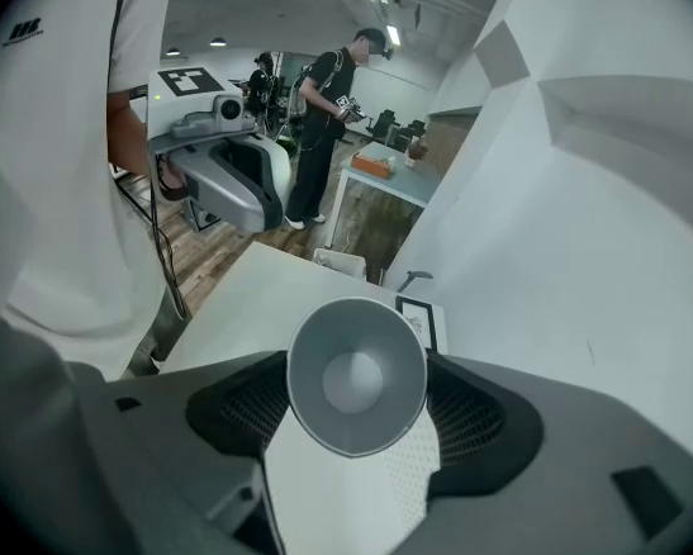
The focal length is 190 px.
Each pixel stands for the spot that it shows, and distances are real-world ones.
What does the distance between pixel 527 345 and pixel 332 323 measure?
538 millimetres

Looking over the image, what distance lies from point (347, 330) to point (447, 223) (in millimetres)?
768

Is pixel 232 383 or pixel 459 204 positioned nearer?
pixel 232 383

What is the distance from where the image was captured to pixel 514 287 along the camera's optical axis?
0.454 m

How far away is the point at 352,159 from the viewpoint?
3.507ft

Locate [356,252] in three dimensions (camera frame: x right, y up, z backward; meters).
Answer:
(0.095, 0.235, -1.782)

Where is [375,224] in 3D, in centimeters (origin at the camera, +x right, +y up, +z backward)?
(34.2, 62.1, -215.7)

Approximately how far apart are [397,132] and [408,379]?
15.207 ft

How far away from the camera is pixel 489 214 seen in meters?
0.614

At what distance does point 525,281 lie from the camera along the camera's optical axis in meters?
0.418

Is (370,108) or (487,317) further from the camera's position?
(370,108)

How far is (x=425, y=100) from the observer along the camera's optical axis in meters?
3.382

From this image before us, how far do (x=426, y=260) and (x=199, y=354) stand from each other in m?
0.885

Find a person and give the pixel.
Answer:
[324, 129]

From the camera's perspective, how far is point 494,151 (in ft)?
1.482

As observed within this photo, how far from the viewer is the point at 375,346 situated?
0.343 feet

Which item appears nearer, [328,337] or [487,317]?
[328,337]

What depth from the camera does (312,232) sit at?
1.793 m
